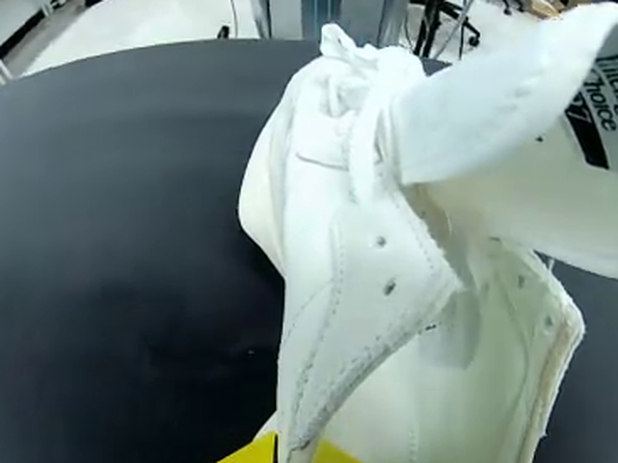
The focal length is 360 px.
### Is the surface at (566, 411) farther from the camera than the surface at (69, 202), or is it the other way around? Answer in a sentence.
The surface at (69, 202) sits farther back.

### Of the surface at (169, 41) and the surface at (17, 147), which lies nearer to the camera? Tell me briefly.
The surface at (17, 147).

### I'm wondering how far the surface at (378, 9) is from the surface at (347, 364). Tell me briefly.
approx 734 mm

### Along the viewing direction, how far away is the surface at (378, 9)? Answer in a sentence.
That's 610 mm.

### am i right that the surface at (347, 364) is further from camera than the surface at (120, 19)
No

